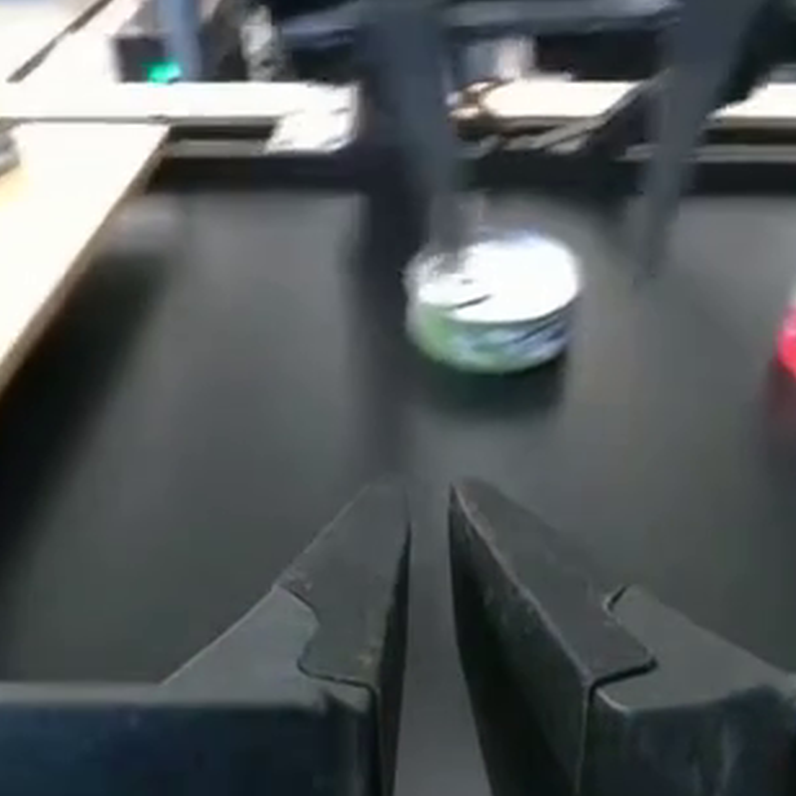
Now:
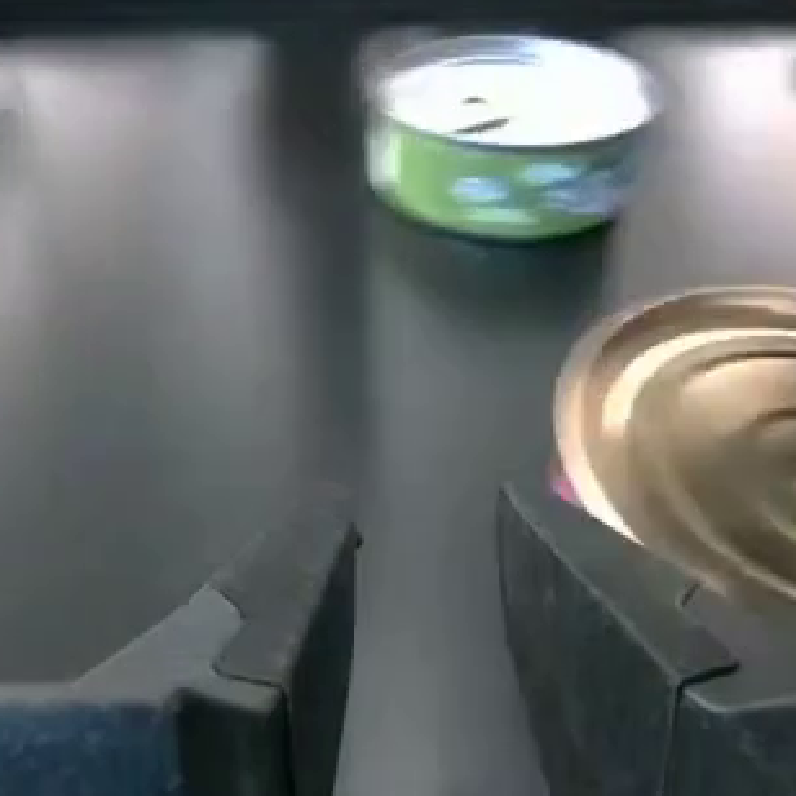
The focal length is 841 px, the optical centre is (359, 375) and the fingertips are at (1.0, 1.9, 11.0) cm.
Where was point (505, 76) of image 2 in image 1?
[493, 264]
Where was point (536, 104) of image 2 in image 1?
[509, 284]
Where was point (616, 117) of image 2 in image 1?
[551, 298]
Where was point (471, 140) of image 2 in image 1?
[455, 315]
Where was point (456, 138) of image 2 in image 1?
[447, 312]
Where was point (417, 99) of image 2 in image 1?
[435, 279]
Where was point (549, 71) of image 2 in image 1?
[520, 258]
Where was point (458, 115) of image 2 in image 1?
[458, 293]
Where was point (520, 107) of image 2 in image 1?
[498, 286]
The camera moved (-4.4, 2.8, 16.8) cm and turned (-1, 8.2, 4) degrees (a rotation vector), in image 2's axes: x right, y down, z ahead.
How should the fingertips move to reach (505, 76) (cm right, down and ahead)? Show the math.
In image 1: (493, 264)
Lens distortion: small
With the camera's turn undone = (493, 264) rotated by (1, -8.2, -4) degrees = (363, 246)
Disparity in y = 246 − 76 = 170 px
Pixels from centre = 246 − 375 = -129 px
Depth = (focal length × move down − pixels from centre × move ahead) / disparity = (841 × 2.8 − (-129) × 16.8) / 170 = (2354.8 − (-2167.2)) / 170 = 4522 / 170 = 26.6 cm
Right of the camera = (x − centre x) × depth / focal length = (505 − 359) × 26.6 / 841 = 4.6 cm
Down from the camera = (y − centre y) × depth / focal length = (76 − 375) × 26.6 / 841 = -9.5 cm
Offset = (right, down, depth) − fingertips = (4.6, -9.5, 26.6) − (1.0, 1.9, 11.0) = (3.6, -11.4, 15.6) cm
Between the fingers? no
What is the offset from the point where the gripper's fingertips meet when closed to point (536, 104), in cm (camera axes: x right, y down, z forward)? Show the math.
In image 1: (509, 284)
Lens distortion: small
With the camera's turn undone = (509, 284) rotated by (1, -8.2, -4) degrees = (380, 265)
Disparity in y = 265 − 104 = 161 px
Pixels from centre = 265 − 375 = -110 px
Depth = (focal length × move down − pixels from centre × move ahead) / disparity = (841 × 2.8 − (-110) × 16.8) / 161 = (2354.8 − (-1848)) / 161 = 4202.8 / 161 = 26.1 cm
Right of the camera = (x − centre x) × depth / focal length = (536 − 359) × 26.1 / 841 = 5.5 cm
Down from the camera = (y − centre y) × depth / focal length = (104 − 375) × 26.1 / 841 = -8.4 cm
Offset = (right, down, depth) − fingertips = (5.5, -8.4, 26.1) − (1.0, 1.9, 11.0) = (4.5, -10.3, 15.1) cm
Between the fingers? no
